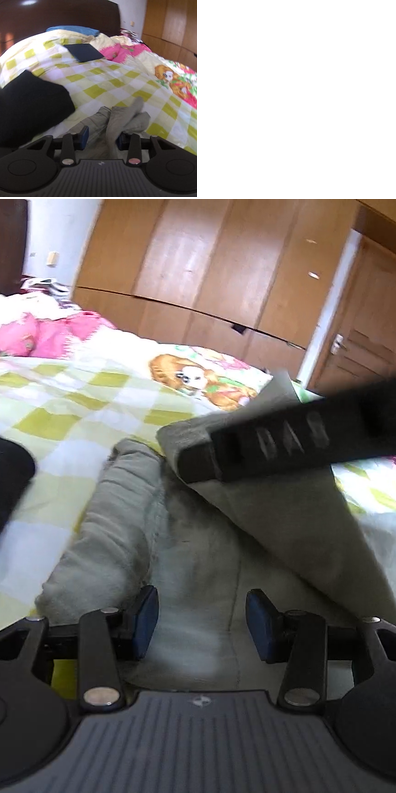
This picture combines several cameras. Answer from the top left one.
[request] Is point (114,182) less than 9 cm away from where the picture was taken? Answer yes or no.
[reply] Yes.
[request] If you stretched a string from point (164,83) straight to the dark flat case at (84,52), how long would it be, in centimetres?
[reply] Somewhere around 48.5 cm.
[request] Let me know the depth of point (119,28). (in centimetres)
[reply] Somewhere near 122.3 cm.
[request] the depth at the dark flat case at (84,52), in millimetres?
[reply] 630 mm, roughly.
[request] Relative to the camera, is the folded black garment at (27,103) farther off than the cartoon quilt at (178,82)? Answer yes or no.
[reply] No.
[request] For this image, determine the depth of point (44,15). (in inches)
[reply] About 23.4 in from the camera.
